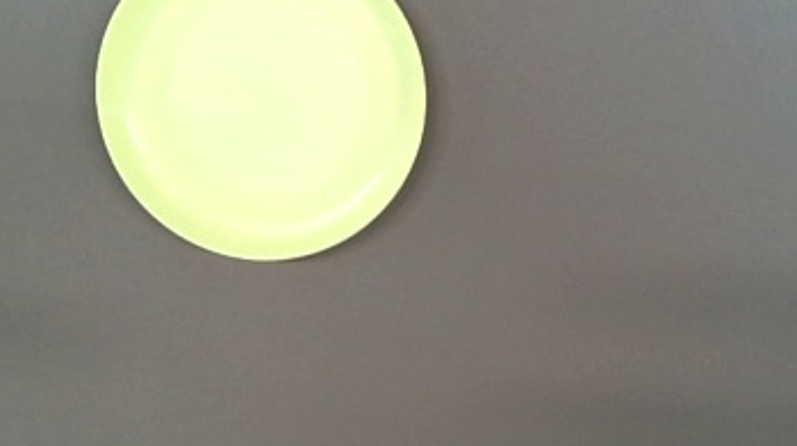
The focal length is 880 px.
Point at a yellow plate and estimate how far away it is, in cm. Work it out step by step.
Pixel: (260, 76)
Edge pixels: (96, 93), (424, 93)
Span in the image = 424 - 96 = 328 px
True span ~ 18.7 cm
Distance from the camera = focal length * true span / span in the image = 880 * 18.7 / 328 = 50.2 cm
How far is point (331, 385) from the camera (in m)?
0.552
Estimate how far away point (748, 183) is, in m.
0.519
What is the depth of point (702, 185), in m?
0.520
